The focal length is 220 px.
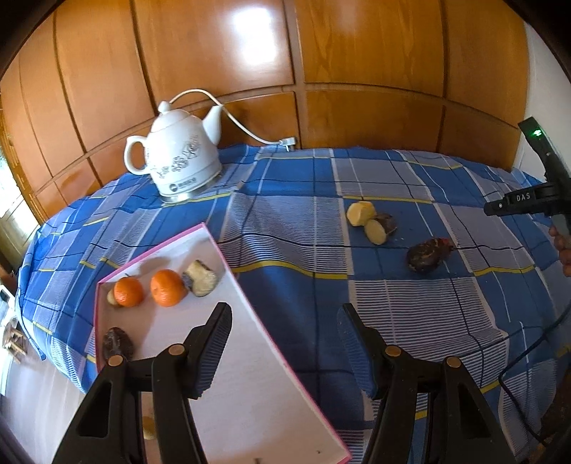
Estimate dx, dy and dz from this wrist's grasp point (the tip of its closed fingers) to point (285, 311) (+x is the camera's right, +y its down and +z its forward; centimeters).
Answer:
(0.2, 2.2, 6.4)

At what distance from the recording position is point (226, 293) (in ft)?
0.748

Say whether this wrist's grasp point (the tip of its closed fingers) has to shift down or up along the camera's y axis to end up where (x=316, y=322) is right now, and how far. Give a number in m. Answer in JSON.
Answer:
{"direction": "down", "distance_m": 0.030}

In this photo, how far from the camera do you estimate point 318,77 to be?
379 mm

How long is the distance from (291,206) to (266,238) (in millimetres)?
89

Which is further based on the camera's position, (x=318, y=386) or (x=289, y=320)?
(x=289, y=320)

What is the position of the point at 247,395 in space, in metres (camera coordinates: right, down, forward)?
(-0.031, 0.124, 0.153)

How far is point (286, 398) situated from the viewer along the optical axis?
0.149 metres

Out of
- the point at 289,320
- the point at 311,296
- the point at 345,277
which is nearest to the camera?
the point at 289,320

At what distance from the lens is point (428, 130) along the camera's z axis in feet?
1.388

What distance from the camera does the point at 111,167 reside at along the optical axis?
560 millimetres

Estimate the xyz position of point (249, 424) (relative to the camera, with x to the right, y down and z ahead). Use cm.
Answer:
(-2.8, 14.3, 13.5)

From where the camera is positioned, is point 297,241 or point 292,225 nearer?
point 297,241

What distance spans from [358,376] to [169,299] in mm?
201

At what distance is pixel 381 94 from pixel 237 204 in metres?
0.431

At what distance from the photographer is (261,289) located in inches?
8.66

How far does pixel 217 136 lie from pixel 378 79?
390 mm

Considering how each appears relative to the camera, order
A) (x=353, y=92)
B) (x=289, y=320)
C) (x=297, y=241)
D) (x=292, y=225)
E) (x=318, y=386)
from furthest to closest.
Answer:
(x=353, y=92)
(x=292, y=225)
(x=297, y=241)
(x=289, y=320)
(x=318, y=386)

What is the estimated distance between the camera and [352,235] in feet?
0.914

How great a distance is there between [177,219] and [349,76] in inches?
18.75

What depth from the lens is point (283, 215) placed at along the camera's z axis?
314 mm

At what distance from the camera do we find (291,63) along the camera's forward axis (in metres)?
0.360

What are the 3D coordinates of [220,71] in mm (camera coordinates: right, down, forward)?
(-149, -415, 374)

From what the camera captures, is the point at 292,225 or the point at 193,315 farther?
the point at 292,225

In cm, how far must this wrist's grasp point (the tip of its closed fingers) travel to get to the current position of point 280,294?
7.6

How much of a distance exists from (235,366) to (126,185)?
0.651 m

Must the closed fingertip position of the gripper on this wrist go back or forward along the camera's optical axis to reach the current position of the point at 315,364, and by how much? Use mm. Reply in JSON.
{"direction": "forward", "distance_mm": 28}
